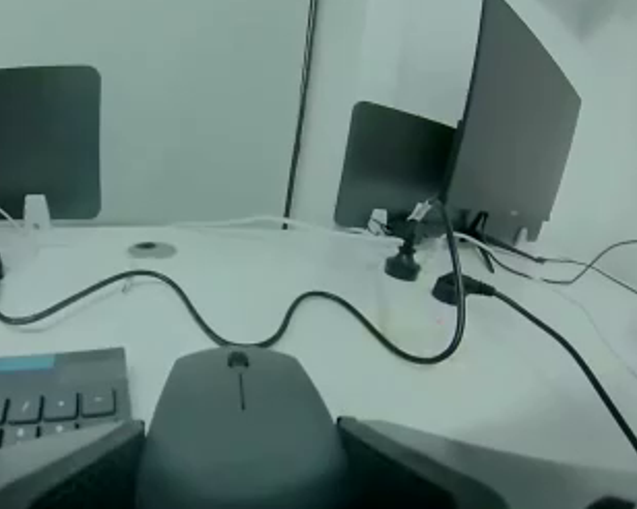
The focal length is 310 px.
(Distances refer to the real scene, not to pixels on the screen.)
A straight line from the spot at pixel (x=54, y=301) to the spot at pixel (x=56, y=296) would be 7 mm long.
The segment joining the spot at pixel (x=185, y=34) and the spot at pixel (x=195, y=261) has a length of 574 mm.
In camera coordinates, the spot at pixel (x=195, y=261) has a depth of 371 mm.
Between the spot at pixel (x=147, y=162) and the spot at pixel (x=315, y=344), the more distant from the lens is the spot at pixel (x=147, y=162).
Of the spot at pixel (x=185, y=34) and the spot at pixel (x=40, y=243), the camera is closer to the spot at pixel (x=40, y=243).
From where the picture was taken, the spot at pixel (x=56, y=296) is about 227 mm away.
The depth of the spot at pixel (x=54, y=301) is 221 mm.
